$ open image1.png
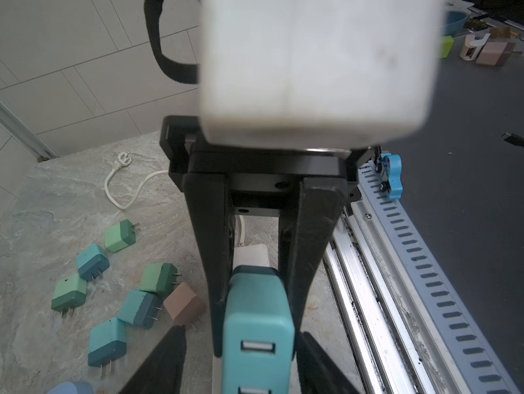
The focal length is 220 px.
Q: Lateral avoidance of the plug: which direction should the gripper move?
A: Right
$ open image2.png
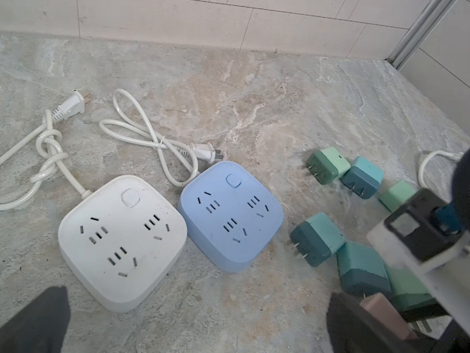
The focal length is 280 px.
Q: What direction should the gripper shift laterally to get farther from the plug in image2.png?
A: Right
